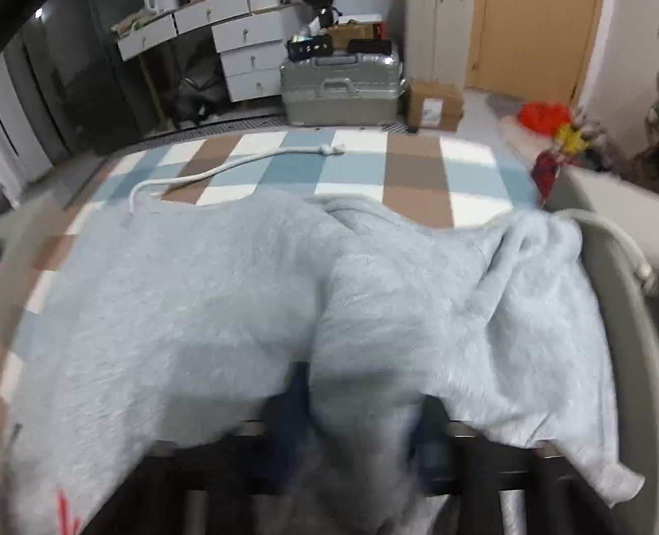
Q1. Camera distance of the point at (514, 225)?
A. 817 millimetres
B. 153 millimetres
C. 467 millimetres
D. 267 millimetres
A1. B. 153 millimetres

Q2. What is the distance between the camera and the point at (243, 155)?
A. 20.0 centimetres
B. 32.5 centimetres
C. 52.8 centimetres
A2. B. 32.5 centimetres

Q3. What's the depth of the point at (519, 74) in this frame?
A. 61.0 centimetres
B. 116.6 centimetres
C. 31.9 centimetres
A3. B. 116.6 centimetres

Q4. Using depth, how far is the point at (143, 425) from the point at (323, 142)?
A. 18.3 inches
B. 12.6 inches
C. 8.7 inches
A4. B. 12.6 inches

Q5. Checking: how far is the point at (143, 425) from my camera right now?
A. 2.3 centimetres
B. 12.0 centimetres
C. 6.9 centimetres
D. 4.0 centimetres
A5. B. 12.0 centimetres

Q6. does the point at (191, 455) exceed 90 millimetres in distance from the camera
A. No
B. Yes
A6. A. No

